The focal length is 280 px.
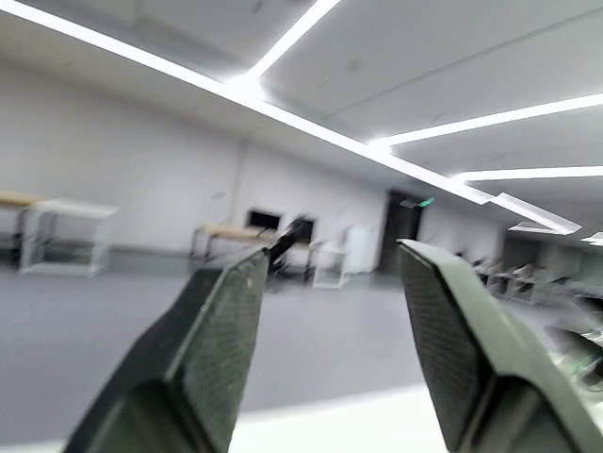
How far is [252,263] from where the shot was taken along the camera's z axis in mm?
81

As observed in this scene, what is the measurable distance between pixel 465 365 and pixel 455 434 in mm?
19

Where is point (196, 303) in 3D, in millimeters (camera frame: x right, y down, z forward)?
(-25, 14, 63)

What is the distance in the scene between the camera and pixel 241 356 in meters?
0.07

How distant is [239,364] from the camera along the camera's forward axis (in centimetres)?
7.4

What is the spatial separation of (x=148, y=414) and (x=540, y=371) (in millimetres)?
71

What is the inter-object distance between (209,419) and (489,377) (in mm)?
56

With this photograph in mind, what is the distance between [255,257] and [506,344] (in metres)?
0.06

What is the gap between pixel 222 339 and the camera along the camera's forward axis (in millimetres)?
65

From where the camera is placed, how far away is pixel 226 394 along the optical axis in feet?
0.22

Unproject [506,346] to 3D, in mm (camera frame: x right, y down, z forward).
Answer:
(38, 20, 55)

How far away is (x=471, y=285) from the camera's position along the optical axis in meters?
0.07

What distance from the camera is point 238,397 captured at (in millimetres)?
74

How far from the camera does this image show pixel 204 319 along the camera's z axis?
0.195ft

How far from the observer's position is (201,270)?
7.2 cm

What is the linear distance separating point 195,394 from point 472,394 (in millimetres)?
54

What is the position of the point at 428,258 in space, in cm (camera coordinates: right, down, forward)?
(3.1, 0.5, 7.3)
